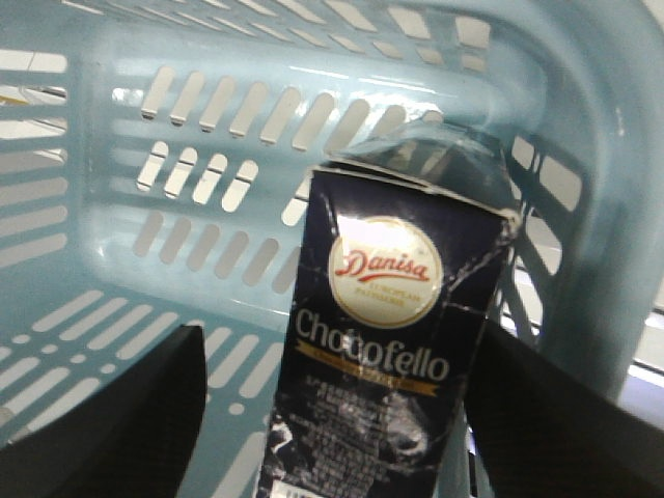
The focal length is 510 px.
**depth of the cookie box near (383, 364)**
about 3.9 inches

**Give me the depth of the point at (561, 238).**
about 4.8 inches

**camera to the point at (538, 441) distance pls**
about 3.3 inches

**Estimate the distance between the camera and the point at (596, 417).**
about 3.1 inches

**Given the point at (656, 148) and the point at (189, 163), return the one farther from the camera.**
the point at (189, 163)

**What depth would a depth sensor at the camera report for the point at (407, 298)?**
about 3.8 inches

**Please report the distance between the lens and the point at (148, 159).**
about 11.4 inches

